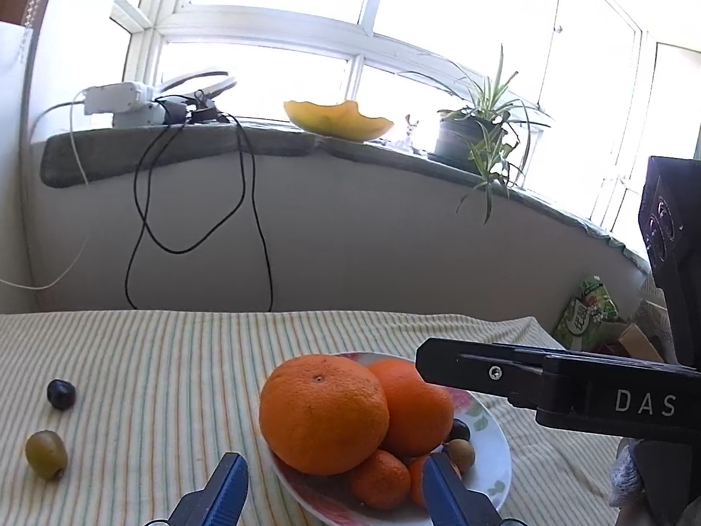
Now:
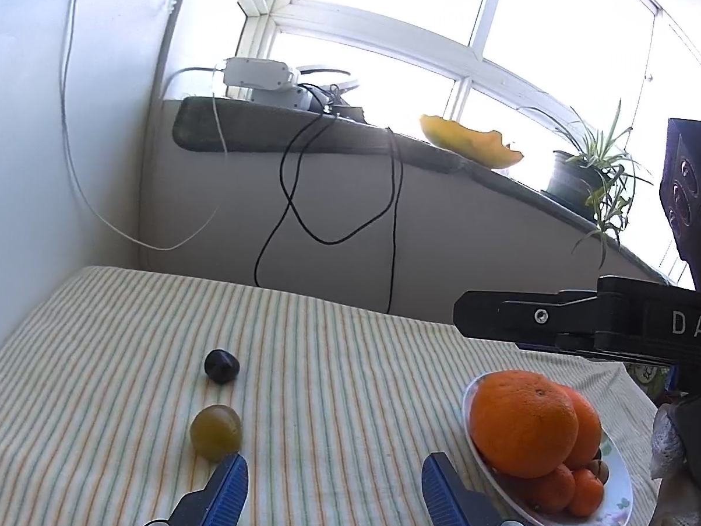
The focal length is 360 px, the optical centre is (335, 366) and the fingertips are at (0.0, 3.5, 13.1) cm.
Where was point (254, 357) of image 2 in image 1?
[93, 380]
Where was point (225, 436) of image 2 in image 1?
[47, 458]
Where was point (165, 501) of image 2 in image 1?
[13, 517]
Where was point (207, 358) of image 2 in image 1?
[48, 388]
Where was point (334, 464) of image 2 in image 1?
[145, 473]
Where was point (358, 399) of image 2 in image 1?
[180, 406]
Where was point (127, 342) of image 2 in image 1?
out of view
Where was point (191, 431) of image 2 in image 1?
[27, 456]
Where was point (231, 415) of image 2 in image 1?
[53, 438]
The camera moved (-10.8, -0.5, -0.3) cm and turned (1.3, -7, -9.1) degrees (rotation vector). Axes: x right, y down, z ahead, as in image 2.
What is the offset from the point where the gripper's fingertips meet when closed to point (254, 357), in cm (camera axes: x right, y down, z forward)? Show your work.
Same point in image 1: (93, 380)
Lens distortion: too large to triangulate
Depth ≈ 27.9 cm
Right of the camera ≈ -6.4 cm
Down from the camera ≈ -0.8 cm
Offset = (right, down, depth) - fingertips = (-6.4, -0.8, 27.9) - (0.0, 3.5, 13.1) = (-6.4, -4.3, 14.8) cm
Would the fingertips close on that exact spot? no
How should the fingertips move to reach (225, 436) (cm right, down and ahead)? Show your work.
Same point in image 1: (47, 458)
Lens distortion: too large to triangulate
Depth ≈ 19.2 cm
Right of the camera ≈ -6.2 cm
Down from the camera ≈ 3.9 cm
Offset = (right, down, depth) - fingertips = (-6.2, 3.9, 19.2) - (0.0, 3.5, 13.1) = (-6.2, 0.4, 6.1) cm
Would the fingertips close on that exact spot? no
